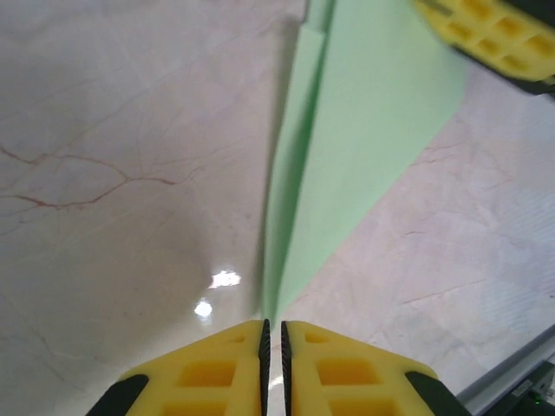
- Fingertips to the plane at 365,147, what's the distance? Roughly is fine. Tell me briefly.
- Around 8 cm, I'd say.
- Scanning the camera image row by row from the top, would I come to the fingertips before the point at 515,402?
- Yes.
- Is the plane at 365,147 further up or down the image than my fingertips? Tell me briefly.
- In the image, the plane at 365,147 appears further up.
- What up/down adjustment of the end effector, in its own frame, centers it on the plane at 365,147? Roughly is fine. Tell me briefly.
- It's 4 cm up.
